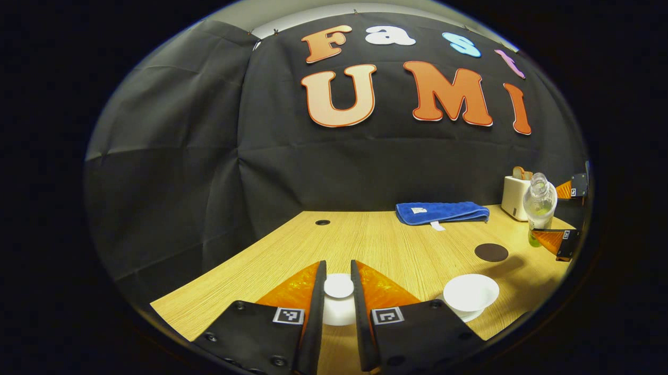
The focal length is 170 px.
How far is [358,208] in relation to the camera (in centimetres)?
72.7

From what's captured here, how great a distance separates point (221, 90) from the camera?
487mm

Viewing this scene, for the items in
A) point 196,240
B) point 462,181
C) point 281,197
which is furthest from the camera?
point 281,197

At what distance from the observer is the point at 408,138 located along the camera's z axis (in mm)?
576

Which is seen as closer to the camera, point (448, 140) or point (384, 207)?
point (448, 140)

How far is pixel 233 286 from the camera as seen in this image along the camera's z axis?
0.24 meters

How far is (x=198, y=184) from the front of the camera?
0.46 meters

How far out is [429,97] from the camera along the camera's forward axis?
48.6 cm

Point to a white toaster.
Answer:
(515, 190)

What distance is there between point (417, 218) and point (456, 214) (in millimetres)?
158

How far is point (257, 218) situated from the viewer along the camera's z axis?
0.75m

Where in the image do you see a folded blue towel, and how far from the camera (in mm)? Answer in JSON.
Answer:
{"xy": [442, 212], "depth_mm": 529}

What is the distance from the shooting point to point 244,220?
681mm

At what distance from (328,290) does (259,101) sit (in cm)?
80.0

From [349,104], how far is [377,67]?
9.28 inches

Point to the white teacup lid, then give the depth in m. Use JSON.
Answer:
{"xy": [339, 299], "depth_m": 0.089}

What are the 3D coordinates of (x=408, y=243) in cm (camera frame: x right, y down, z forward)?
(20.8, 17.7, 42.1)

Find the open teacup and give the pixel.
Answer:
[470, 293]

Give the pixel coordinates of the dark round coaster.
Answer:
(490, 252)

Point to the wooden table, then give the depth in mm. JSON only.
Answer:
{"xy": [367, 246], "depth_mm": 429}

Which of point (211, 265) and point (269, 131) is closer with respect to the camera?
point (211, 265)

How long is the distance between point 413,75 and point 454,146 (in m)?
0.36

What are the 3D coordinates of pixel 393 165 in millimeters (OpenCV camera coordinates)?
(230, -99, 628)
